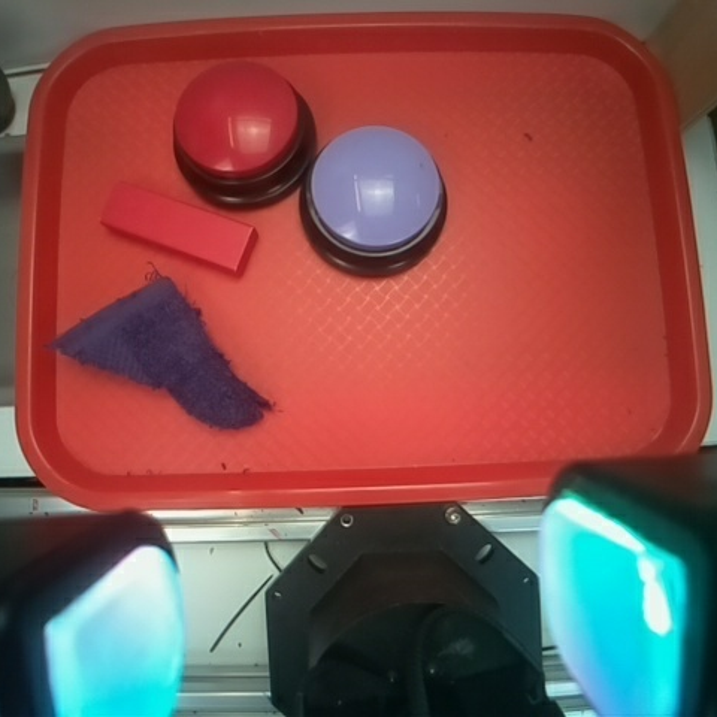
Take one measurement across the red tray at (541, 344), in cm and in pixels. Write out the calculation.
Real size ≈ 40.2 cm
Opposite edges: (20, 270), (693, 249)
Apparent size = √((693 - 20)² + (270 - 249)²) = 673 px
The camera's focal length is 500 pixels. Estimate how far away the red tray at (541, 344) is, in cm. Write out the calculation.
Distance from the camera = focal length × real size / apparent size = 500 × 40.2 / 673 = 29.9 cm
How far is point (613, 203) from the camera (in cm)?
30.1
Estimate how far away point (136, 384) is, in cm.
28.8
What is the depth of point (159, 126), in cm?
29.9
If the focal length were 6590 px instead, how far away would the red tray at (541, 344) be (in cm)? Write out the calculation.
Distance from the camera = focal length × real size / apparent size = 6590 × 40.2 / 673 = 393.6 cm
